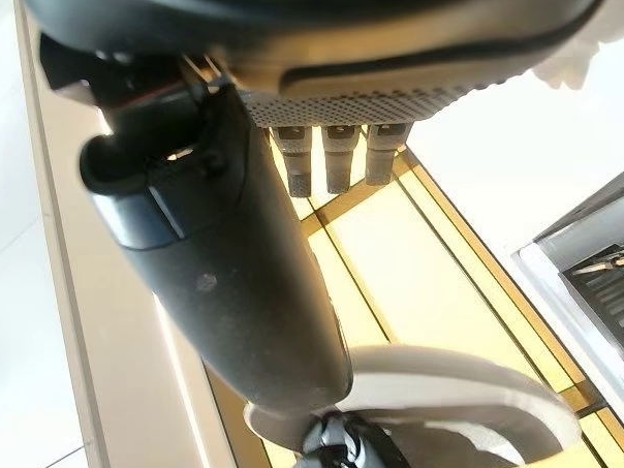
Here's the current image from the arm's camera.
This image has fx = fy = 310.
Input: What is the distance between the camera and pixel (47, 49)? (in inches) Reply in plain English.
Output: It's 1.8 inches away.
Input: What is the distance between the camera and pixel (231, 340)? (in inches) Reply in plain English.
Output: It's 2.8 inches away.
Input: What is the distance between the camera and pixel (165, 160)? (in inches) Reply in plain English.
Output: It's 2.0 inches away.
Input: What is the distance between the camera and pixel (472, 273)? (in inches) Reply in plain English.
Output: It's 33.7 inches away.
